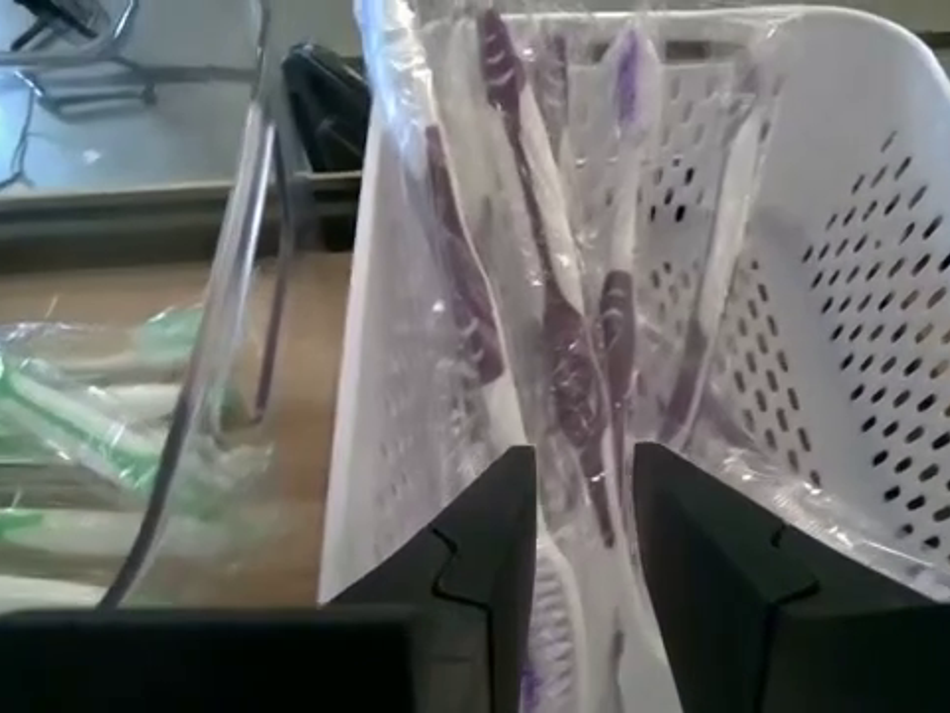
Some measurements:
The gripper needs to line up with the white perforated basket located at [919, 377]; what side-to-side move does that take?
Right by 9.4 centimeters
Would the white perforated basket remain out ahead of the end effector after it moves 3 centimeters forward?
Yes
